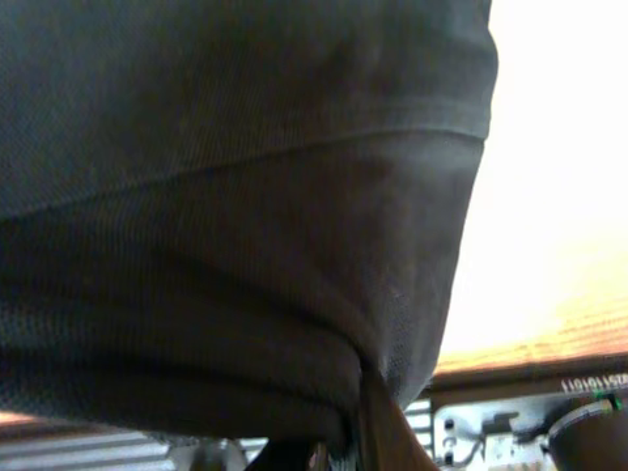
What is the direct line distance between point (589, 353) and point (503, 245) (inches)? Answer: 4.0 inches
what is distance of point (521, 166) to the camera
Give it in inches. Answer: 7.8 inches, roughly.
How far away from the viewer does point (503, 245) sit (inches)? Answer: Its depth is about 8.7 inches.
